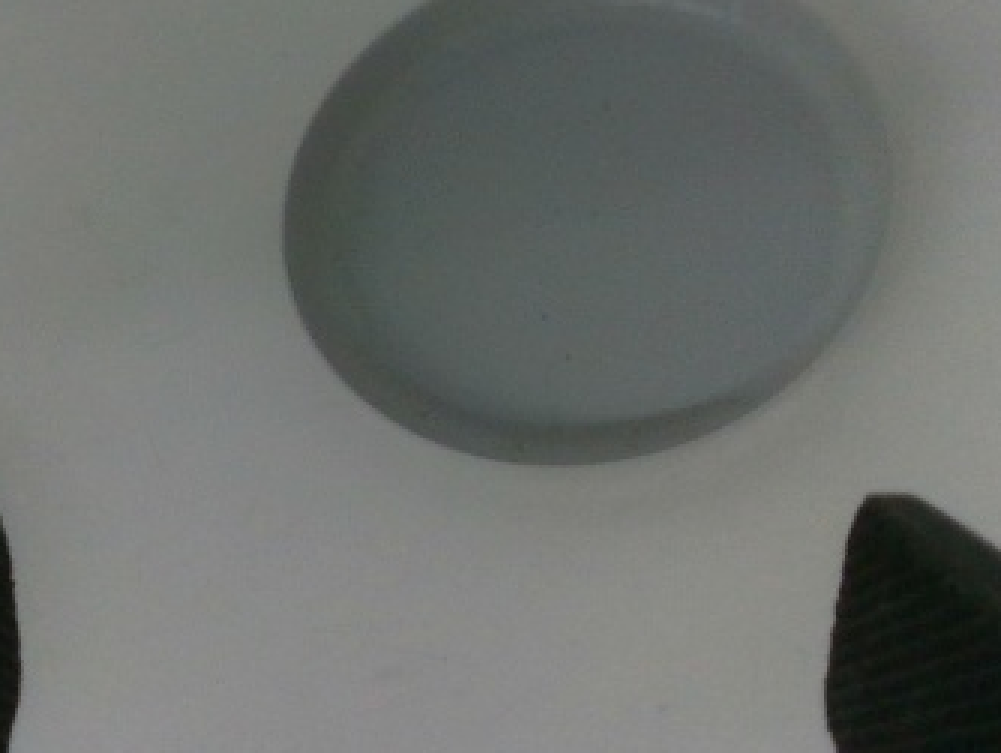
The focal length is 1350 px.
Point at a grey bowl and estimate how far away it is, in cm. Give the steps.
Position in the image: (585, 199)
Edges: (286, 207), (885, 207)
Size in pixels = 885 - 286 = 599 px
True size ~ 18.3 cm
Distance = focal length * true size / size in pixels = 1350 * 18.3 / 599 = 41.2 cm
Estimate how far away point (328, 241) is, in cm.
44.2
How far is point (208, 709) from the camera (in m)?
0.39
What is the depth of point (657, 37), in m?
0.45
